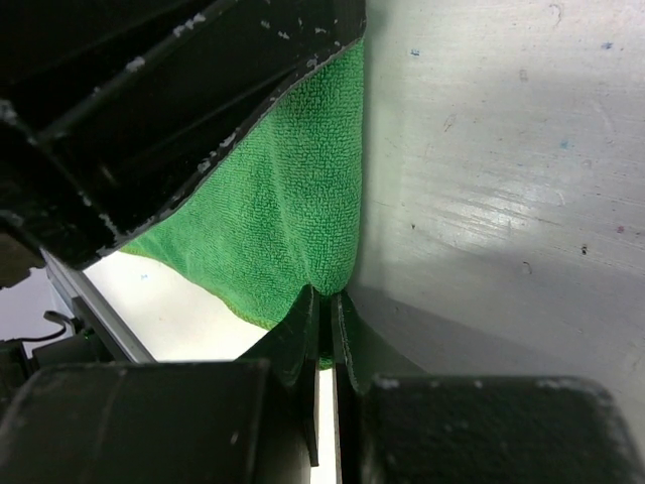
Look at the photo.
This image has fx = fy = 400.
Let me know the depth of the spot at <333, 207>. Give it in meters.

0.131 metres

How far back from the lens is the spot at <337, 233>? Give it in meters.

0.134 metres

does the spot at <610, 233> exceed 0.19 metres in distance from the camera

nope

I'm wondering how far the spot at <124, 100> is from the spot at <610, 233>. Give it in meters.

0.100 metres

Can you tell if the spot at <124, 100> is more than 0.03 metres away from the camera?

yep

What's the camera depth reading for the spot at <428, 34>? Give it in meters.

0.104 metres

What's the distance to the spot at <351, 280> from the camera position? Give it in meters.

0.147 metres

I need to know if the spot at <305, 57> is closer than 0.2 metres to the camera.

yep

